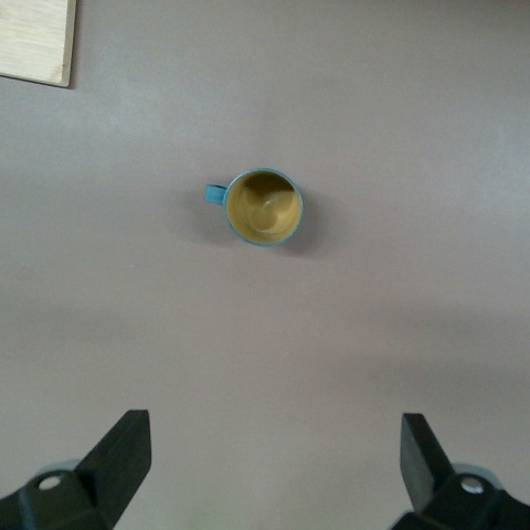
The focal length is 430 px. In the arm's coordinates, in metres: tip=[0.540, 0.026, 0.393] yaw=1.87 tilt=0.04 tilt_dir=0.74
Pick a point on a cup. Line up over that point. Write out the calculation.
Cup: pixel (262, 201)
Spot straight below the gripper: (291, 267)
Error right in the image ≈ -0.035 m
Error up in the image ≈ 0.085 m
Image right, in the arm's axes = (cos(yaw), sin(yaw)) = (cos(1.87), sin(1.87)) = (-0.295, 0.956)
Image up, in the arm's axes = (-sin(yaw), cos(yaw)) = (-0.956, -0.295)
Move = error right × image right + error up × image up = -0.035 × (-0.295, 0.956) + 0.085 × (-0.956, -0.295) = (-0.071, -0.059) m
Goal = tip + move = (0.540, 0.026) + (-0.071, -0.059) = (0.469, -0.033) m
Length of the move = √((-0.071)² + (-0.059)²) = 0.092 m
Lined up already (within 0.02 m)? 0.092 ≥ 0.02, so no
